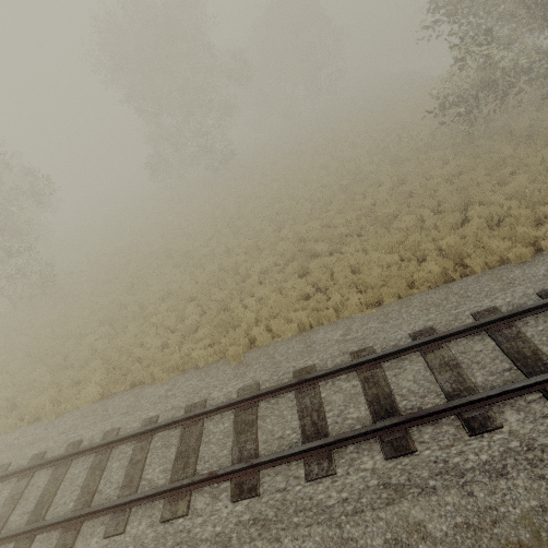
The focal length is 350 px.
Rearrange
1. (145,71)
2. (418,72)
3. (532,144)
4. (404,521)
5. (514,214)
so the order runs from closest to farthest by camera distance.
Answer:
(404,521), (514,214), (532,144), (145,71), (418,72)

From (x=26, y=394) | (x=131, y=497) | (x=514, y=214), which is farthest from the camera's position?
(x=26, y=394)

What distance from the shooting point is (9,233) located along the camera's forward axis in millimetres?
20335

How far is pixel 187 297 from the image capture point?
1450cm

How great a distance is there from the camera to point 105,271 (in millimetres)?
21025

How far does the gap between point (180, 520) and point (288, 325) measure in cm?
504

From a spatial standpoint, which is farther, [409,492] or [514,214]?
[514,214]

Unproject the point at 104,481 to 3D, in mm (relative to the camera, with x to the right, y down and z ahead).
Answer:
(-3655, 4430, 7842)

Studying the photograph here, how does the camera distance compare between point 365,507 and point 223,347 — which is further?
point 223,347

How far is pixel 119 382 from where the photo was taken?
37.3 ft

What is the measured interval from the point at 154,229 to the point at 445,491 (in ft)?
75.2

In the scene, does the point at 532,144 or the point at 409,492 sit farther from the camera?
the point at 532,144

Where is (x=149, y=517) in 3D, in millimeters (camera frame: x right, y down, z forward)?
(-2310, 4464, 6772)

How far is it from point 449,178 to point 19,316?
23.6 m

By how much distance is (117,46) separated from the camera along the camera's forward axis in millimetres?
26331

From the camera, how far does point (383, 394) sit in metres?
6.91

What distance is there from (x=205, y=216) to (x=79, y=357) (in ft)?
41.2

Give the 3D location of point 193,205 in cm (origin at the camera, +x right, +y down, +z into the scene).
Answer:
(-604, -520, 2590)

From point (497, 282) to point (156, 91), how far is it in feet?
94.8

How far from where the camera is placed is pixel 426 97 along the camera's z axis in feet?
94.7

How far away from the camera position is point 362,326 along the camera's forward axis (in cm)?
891
